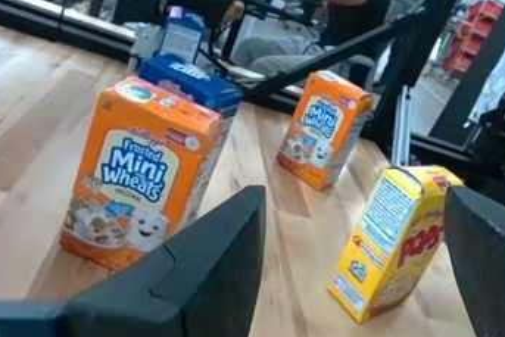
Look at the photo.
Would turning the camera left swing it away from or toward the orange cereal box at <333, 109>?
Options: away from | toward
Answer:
away from
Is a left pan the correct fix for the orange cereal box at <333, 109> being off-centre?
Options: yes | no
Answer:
no
